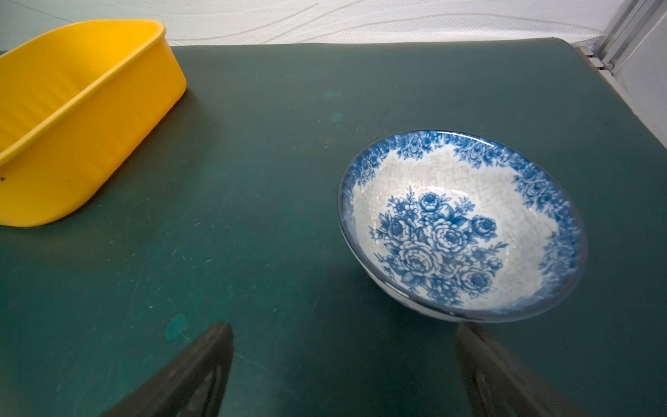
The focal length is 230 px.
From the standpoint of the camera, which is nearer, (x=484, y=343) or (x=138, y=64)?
(x=484, y=343)

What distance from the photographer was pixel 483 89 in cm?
28.6

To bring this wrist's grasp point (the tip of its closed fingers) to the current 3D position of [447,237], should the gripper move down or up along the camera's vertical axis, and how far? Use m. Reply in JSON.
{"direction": "up", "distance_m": 0.031}

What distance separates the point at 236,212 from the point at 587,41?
49.5cm

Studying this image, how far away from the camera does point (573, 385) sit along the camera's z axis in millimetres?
126

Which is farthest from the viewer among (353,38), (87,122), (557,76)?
(353,38)

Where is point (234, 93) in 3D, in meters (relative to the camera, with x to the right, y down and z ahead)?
(-0.137, -0.144, 0.319)

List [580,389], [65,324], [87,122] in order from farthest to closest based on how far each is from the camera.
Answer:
1. [87,122]
2. [65,324]
3. [580,389]

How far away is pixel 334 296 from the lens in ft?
0.522

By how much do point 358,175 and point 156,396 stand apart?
0.133m

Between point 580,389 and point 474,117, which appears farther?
point 474,117

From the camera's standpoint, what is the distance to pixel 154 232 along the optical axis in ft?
0.641

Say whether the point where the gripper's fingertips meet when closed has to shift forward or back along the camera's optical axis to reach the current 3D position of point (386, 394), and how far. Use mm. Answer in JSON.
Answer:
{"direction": "forward", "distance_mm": 33}

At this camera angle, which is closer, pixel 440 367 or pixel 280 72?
pixel 440 367

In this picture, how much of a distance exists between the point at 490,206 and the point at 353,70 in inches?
10.66

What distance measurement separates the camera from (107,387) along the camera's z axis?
13.7 cm

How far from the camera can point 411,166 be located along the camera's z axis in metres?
0.172

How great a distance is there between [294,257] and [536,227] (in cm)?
15.5

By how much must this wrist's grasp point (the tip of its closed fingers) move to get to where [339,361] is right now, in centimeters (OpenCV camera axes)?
(0.2, 3.4, 4.2)

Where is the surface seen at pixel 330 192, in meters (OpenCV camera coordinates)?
(-0.003, -0.011, 0.209)

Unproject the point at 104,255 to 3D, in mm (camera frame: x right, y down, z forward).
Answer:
(-184, 37, 186)

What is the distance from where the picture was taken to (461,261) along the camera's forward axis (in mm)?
150

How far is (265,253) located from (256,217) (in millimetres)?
36

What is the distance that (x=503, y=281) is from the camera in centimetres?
13.1

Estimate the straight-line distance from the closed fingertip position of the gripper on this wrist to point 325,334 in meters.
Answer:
0.056

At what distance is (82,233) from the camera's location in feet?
0.660

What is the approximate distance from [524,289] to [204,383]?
0.490 feet
